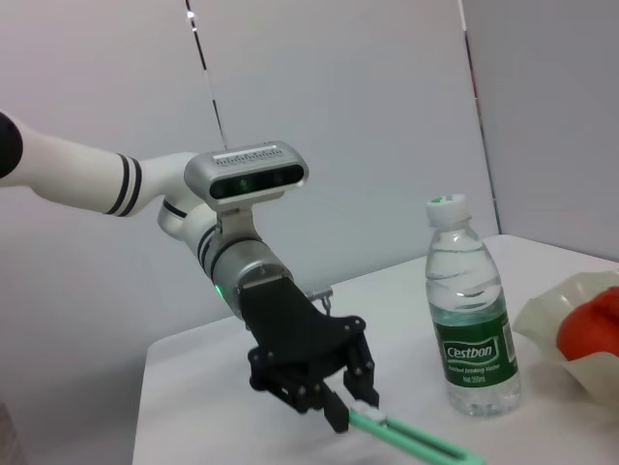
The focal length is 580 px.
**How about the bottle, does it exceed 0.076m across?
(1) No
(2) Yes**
1

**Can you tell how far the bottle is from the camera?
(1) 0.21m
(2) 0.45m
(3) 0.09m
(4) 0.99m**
2

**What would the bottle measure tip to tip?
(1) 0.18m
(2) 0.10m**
1

